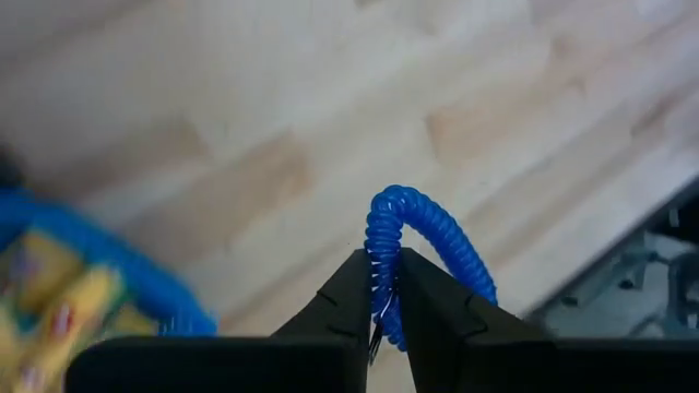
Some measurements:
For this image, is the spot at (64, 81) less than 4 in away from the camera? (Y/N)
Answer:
N
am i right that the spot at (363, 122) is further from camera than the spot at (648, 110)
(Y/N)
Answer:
N
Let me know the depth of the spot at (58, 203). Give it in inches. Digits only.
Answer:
7.6
